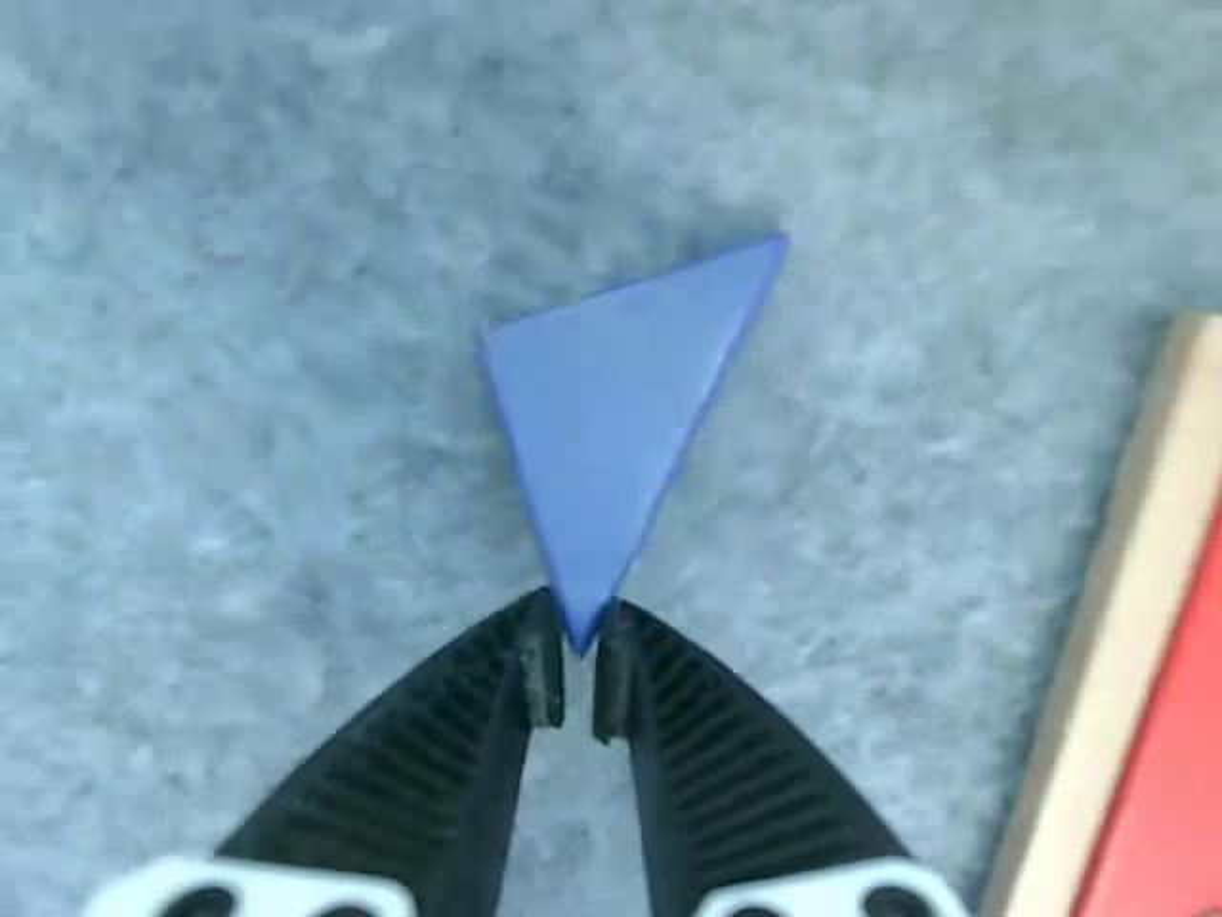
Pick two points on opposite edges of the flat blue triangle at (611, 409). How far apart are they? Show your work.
Real span ~ 3.3 cm
Endpoints: (481, 344), (686, 447)
Span in pixels = sqrt((686 - 481)**2 + (447 - 344)**2) = 229 px
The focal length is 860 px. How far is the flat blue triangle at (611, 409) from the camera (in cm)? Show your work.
Distance from the camera = focal length * real span / span in pixels = 860 * 3.3 / 229 = 12.4 cm
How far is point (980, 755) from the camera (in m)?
0.14
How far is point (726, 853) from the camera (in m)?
0.08
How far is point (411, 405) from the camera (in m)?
0.14
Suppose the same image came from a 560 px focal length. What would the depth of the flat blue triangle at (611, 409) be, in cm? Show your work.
Distance from the camera = focal length * real span / span in pixels = 560 * 3.3 / 229 = 8.1 cm
